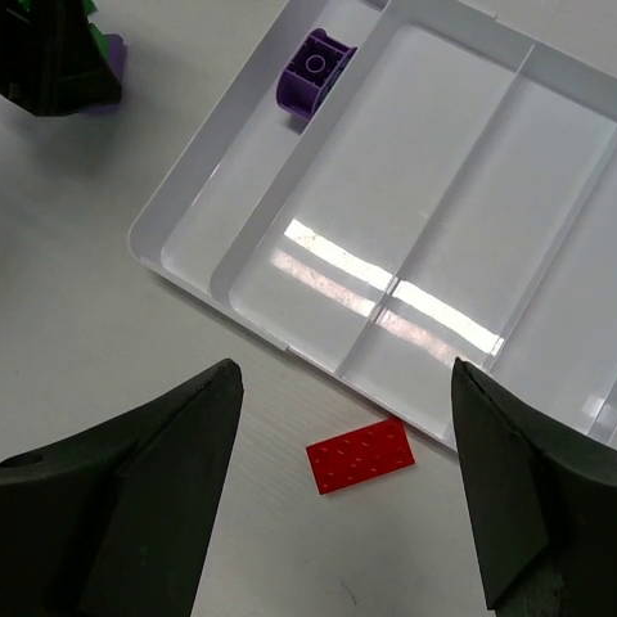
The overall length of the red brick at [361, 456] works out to 6.4 centimetres.
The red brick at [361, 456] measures 3.2 centimetres across.
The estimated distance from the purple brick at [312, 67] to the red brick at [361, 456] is 26.5 centimetres.
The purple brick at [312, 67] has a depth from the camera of 34.7 centimetres.
